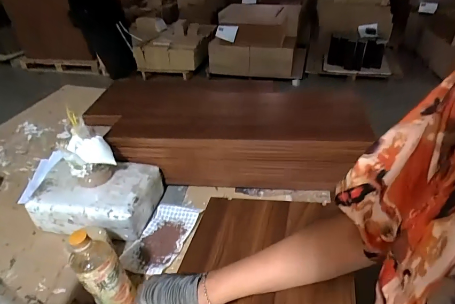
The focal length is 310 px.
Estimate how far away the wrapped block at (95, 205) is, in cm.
84.7
